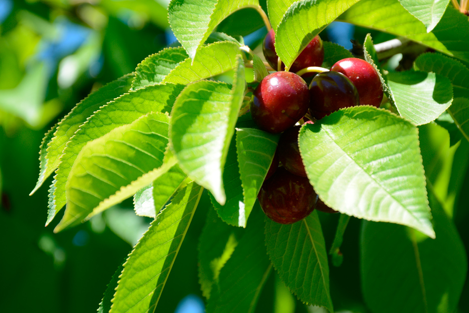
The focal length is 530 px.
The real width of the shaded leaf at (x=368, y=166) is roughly 3.8 centimeters.
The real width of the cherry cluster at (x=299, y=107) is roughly 5.3 centimeters.
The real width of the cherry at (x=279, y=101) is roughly 2.1 centimeters.
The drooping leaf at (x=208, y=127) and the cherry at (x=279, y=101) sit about 3.9 centimeters from each other.
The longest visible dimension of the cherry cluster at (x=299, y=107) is 7.6 centimeters.
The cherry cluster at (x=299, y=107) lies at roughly 21.2 centimeters from the camera.
